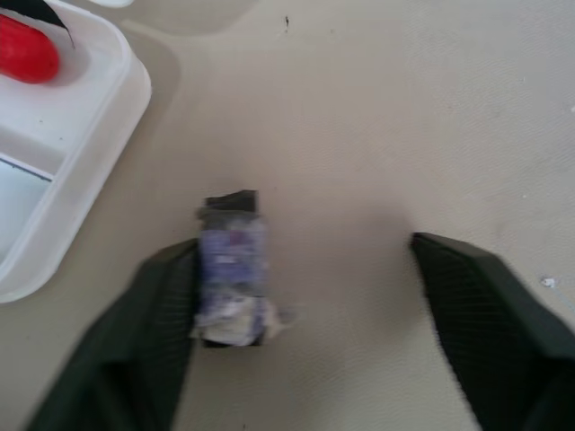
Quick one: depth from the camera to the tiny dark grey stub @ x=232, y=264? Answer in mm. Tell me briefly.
Close to 86 mm.
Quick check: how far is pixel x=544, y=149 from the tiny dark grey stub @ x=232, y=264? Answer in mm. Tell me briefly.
Just about 104 mm.
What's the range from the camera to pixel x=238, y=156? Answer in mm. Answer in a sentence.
I'd say 109 mm.
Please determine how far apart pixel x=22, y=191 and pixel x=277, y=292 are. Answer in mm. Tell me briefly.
81 mm
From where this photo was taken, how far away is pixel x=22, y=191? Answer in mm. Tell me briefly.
Around 104 mm.
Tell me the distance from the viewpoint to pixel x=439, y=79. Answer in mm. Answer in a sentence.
Its depth is about 116 mm.
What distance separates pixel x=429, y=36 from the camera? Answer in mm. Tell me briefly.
About 119 mm from the camera.
